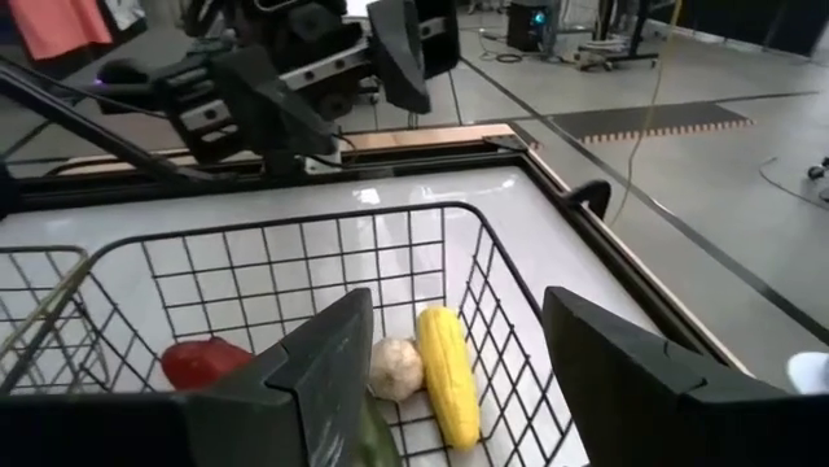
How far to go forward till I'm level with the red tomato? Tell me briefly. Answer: Estimated 14.9 cm.
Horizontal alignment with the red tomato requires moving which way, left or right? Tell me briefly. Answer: The answer is left.
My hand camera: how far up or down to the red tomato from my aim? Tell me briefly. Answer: Go 13.1 cm down.
